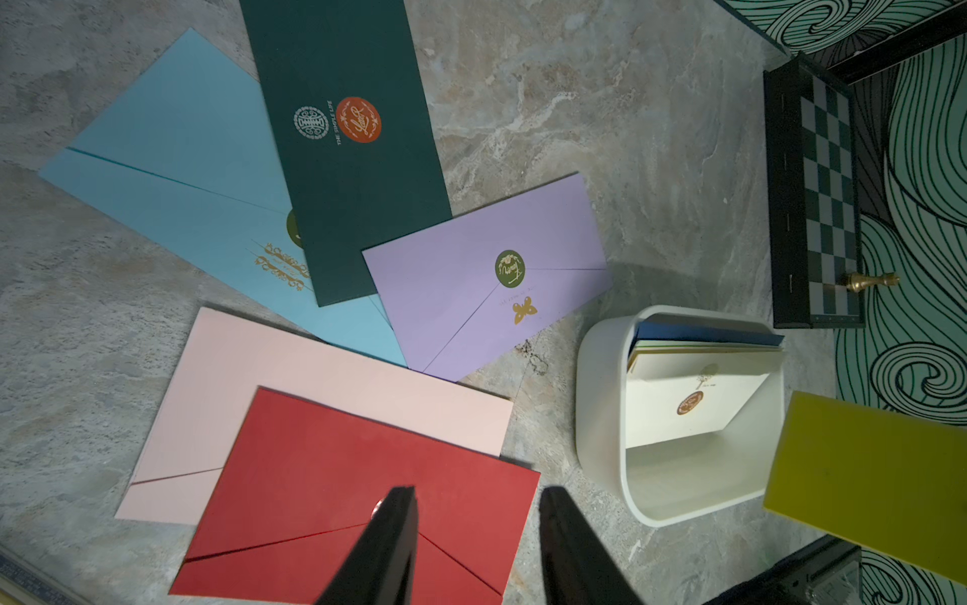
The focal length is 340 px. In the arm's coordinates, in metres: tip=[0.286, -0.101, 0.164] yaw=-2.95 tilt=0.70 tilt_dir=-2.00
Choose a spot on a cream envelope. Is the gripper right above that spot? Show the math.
Cream envelope: at (239, 356)
Where the gripper would land: (378, 402)
Gap right in the image ≈ -0.082 m
Gap up in the image ≈ 0.032 m
Image right, in the arm's axes = (cos(yaw), sin(yaw)) = (cos(-2.95), sin(-2.95)) = (-0.982, -0.190)
Image up, in the arm's axes = (-sin(yaw), cos(yaw)) = (0.190, -0.982)
Move = gap right × image right + gap up × image up = -0.082 × (-0.982, -0.190) + 0.032 × (0.190, -0.982) = (0.087, -0.016) m
New position = tip + move = (0.286, -0.101) + (0.087, -0.016) = (0.373, -0.117) m
Distance to move = √(0.087² + (-0.016)²) = 0.088 m
Lined up (within 0.02 m)? 0.088 ≥ 0.02, so no
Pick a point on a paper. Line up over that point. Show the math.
Paper: at (478, 280)
Where the gripper would land: (378, 402)
Gap right in the image ≈ 0.077 m
Gap up in the image ≈ 0.085 m
Image right, in the arm's axes = (cos(yaw), sin(yaw)) = (cos(-2.95), sin(-2.95)) = (-0.982, -0.190)
Image up, in the arm's axes = (-sin(yaw), cos(yaw)) = (0.190, -0.982)
Move = gap right × image right + gap up × image up = 0.077 × (-0.982, -0.190) + 0.085 × (0.190, -0.982) = (-0.059, -0.098) m
New position = tip + move = (0.286, -0.101) + (-0.059, -0.098) = (0.227, -0.199) m
Distance to move = √((-0.059)² + (-0.098)²) = 0.114 m
Lined up to begin with (within 0.02 m)? 0.114 ≥ 0.02, so no
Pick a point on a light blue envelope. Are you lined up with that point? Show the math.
Light blue envelope: at (173, 162)
Where the gripper would land: (378, 402)
Gap right in the image ≈ -0.117 m
Gap up in the image ≈ 0.135 m
Image right, in the arm's axes = (cos(yaw), sin(yaw)) = (cos(-2.95), sin(-2.95)) = (-0.982, -0.190)
Image up, in the arm's axes = (-sin(yaw), cos(yaw)) = (0.190, -0.982)
Move = gap right × image right + gap up × image up = -0.117 × (-0.982, -0.190) + 0.135 × (0.190, -0.982) = (0.141, -0.110) m
New position = tip + move = (0.286, -0.101) + (0.141, -0.110) = (0.427, -0.211) m
Distance to move = √(0.141² + (-0.110)²) = 0.179 m
Lined up (within 0.02 m)? 0.179 ≥ 0.02, so no
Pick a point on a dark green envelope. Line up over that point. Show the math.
Dark green envelope: at (334, 53)
Where the gripper would land: (378, 402)
Gap right in the image ≈ -0.036 m
Gap up in the image ≈ 0.224 m
Image right, in the arm's axes = (cos(yaw), sin(yaw)) = (cos(-2.95), sin(-2.95)) = (-0.982, -0.190)
Image up, in the arm's axes = (-sin(yaw), cos(yaw)) = (0.190, -0.982)
Move = gap right × image right + gap up × image up = -0.036 × (-0.982, -0.190) + 0.224 × (0.190, -0.982) = (0.078, -0.213) m
New position = tip + move = (0.286, -0.101) + (0.078, -0.213) = (0.364, -0.314) m
Distance to move = √(0.078² + (-0.213)²) = 0.227 m
Lined up to begin with (within 0.02 m)? 0.227 ≥ 0.02, so no
